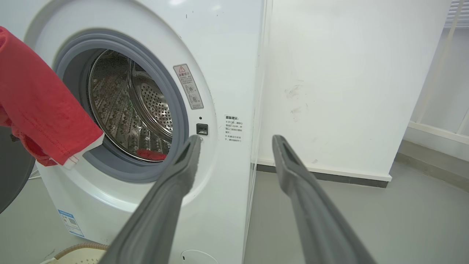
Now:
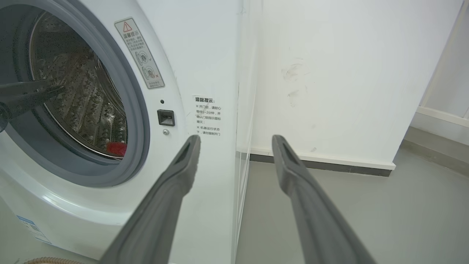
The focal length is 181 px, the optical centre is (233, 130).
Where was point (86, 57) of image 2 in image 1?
[121, 78]
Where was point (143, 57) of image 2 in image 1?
[191, 88]
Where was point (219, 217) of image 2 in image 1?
[236, 206]
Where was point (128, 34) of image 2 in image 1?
[182, 74]
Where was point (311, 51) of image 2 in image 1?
[311, 74]
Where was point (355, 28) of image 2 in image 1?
[349, 55]
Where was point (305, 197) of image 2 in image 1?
on the gripper
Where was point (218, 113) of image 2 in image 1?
[240, 127]
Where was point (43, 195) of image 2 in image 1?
[89, 190]
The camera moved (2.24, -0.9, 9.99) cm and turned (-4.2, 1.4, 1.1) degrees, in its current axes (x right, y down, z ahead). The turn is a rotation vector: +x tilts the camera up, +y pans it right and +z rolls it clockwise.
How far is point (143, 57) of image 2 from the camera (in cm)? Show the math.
Same point in image 1: (191, 88)
Lens distortion: small
Without the rotation = (191, 88) rotated by (4.2, -1.4, -1.1) degrees = (184, 74)
Disparity in x = 184 - 143 = 41 px
Pixels from centre = 184 - 233 = -49 px
Depth = (focal length * move right - pixels from centre * move ahead) / disparity = (181 * 2.24 - (-49) * 9.99) / 41 = (405.44 - (-489.51)) / 41 = 894.95 / 41 = 21.8 cm
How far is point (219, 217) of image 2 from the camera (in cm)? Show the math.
Same point in image 1: (236, 206)
Lens distortion: small
Without the rotation = (236, 206) rotated by (4.2, -1.4, -1.1) degrees = (233, 191)
Disparity in y = 191 - 217 = -26 px
Pixels from centre = 191 - 130 = 61 px
Depth = (focal length * move down - pixels from centre * move ahead) / disparity = (181 * (-0.9) - 61 * 9.99) / (-26) = (-162.9 - 609.39) / (-26) = -772.29 / (-26) = 29.7 cm
